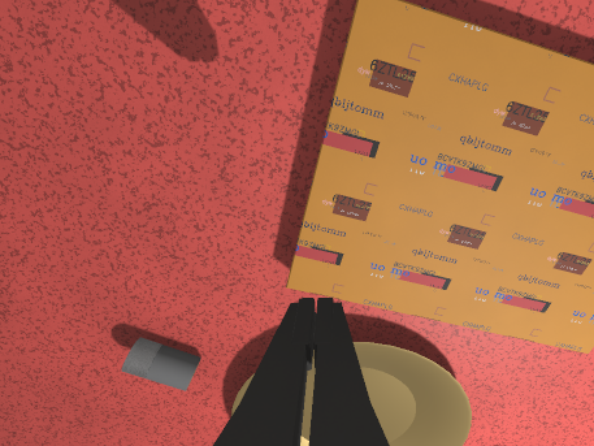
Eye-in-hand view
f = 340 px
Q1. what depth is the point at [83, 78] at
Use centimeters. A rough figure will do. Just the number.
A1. 21

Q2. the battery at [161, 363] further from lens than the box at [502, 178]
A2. Yes.

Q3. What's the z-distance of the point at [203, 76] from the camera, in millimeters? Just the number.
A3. 199

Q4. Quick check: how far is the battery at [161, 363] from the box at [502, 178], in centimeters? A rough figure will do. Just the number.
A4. 27

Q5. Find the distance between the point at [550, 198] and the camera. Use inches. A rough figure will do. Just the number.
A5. 7

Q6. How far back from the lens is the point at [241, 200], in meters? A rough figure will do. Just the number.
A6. 0.23

